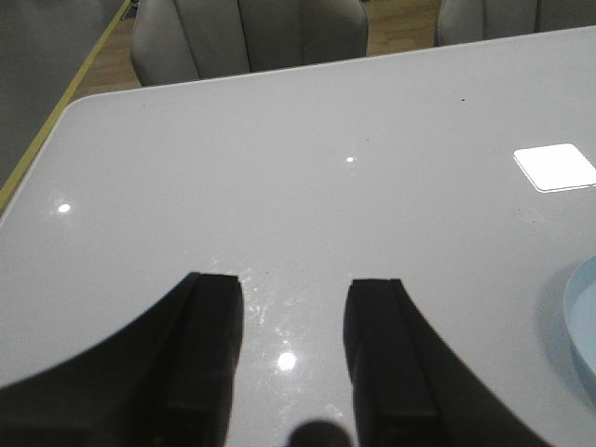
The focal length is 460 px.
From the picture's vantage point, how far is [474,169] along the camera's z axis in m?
0.549

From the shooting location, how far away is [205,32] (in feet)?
3.293

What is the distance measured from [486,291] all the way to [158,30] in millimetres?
820

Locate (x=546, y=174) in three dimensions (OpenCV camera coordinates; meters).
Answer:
(0.283, -0.032, 0.527)

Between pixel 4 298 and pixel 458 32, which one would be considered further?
pixel 458 32

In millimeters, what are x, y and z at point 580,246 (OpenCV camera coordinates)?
(272, 42, 444)

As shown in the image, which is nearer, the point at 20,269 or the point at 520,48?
the point at 20,269

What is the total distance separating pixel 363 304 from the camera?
10.3 centimetres

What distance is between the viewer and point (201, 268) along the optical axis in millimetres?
478

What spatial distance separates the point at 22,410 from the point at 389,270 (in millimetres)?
409

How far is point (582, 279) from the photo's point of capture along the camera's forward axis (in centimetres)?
40.5

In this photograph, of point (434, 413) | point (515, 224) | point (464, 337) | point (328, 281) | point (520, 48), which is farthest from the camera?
point (520, 48)

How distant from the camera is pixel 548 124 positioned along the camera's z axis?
601 mm

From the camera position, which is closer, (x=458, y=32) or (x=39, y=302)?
(x=39, y=302)

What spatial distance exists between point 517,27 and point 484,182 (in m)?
0.607

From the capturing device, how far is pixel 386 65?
778 millimetres

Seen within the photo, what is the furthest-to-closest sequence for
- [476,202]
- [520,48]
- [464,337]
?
[520,48] > [476,202] > [464,337]

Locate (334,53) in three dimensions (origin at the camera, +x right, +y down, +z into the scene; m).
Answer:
(0.079, -0.328, 1.006)

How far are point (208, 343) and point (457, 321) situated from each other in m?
0.354

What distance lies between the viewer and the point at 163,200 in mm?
572

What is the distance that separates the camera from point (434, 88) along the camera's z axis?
703 mm

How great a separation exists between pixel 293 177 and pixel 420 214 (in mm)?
166

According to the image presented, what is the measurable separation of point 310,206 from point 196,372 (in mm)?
454
